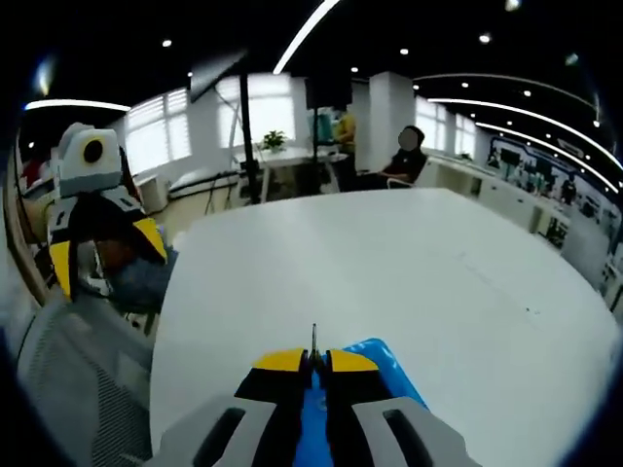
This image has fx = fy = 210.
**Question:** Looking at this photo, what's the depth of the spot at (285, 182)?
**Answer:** ~267.5 cm

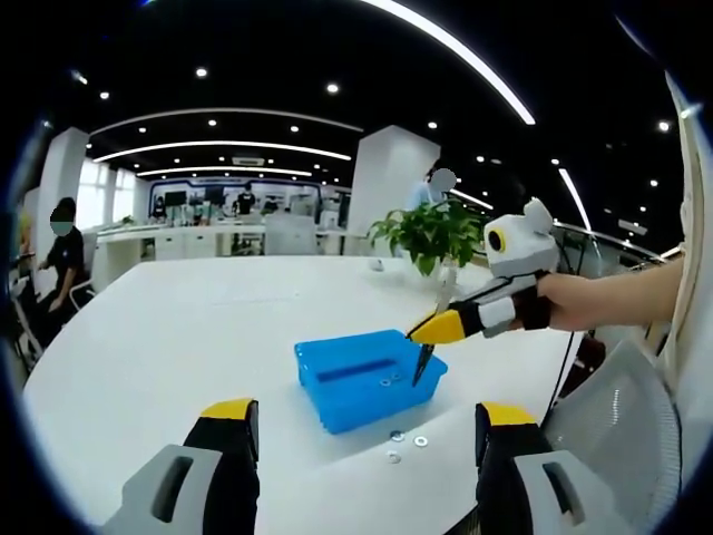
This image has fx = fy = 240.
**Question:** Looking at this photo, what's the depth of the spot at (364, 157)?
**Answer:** ~348.4 cm

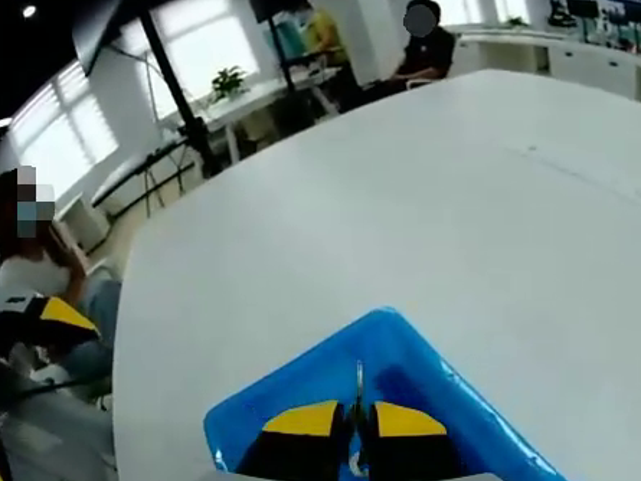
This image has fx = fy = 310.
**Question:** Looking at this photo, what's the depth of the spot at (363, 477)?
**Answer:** ~12.7 cm

